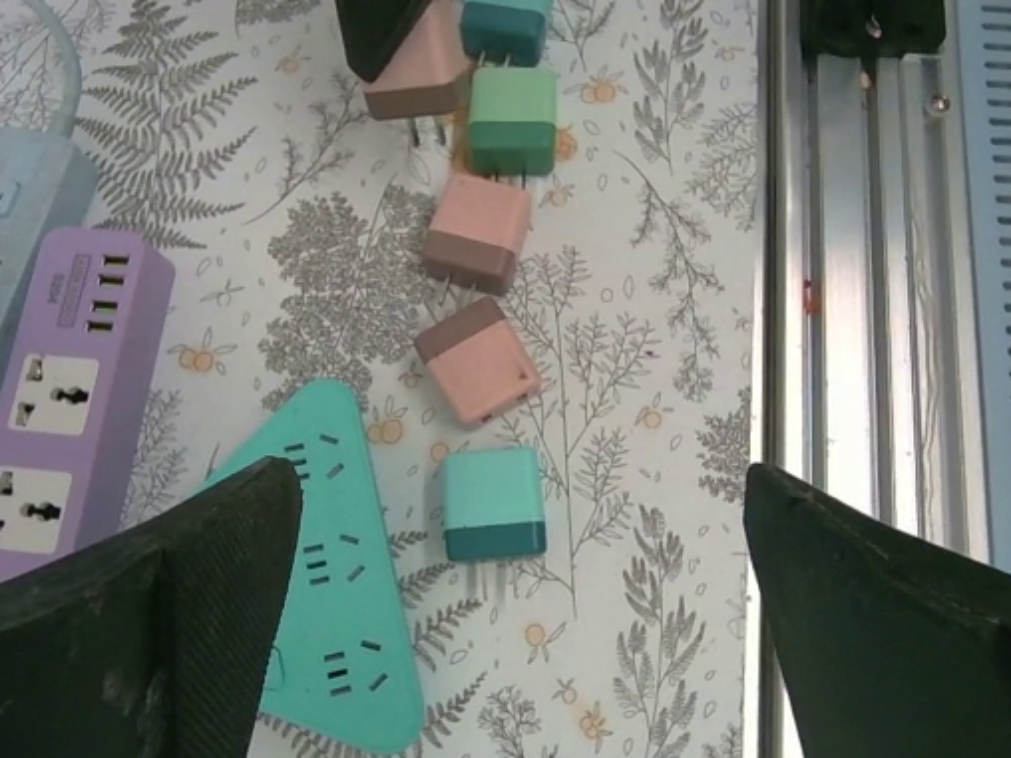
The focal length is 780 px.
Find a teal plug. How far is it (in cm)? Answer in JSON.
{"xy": [494, 512], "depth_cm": 31.8}
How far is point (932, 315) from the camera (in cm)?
36.2
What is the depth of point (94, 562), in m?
0.094
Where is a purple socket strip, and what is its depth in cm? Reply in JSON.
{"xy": [52, 482], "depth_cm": 32.2}
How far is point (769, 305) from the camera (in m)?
0.366
